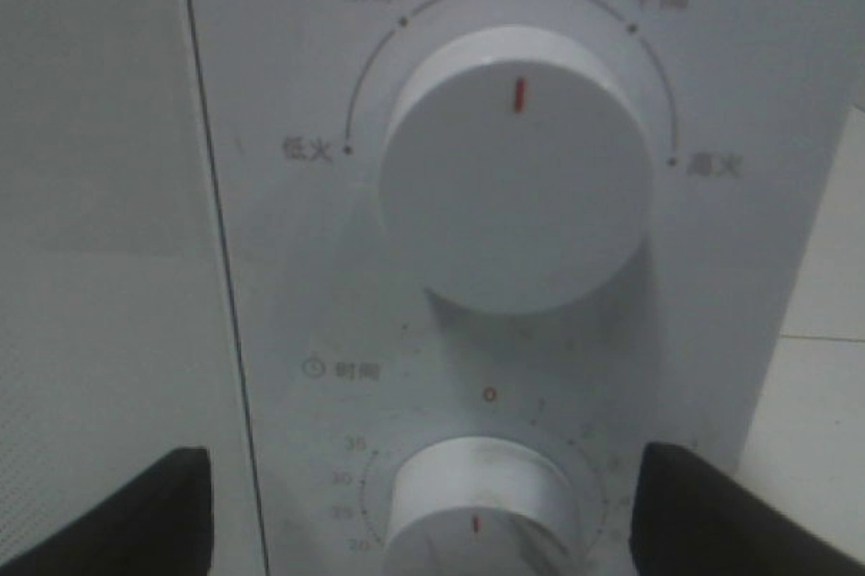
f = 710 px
**How far should you strafe to line up with the power dial at (x=517, y=184) (centimetres)?**
right: 1.2

**Work out where to send the fingers, relative to themselves, to reach the timer dial at (x=474, y=532). [centimetres]**
right: 0.9, then down: 0.8, then forward: 0.1

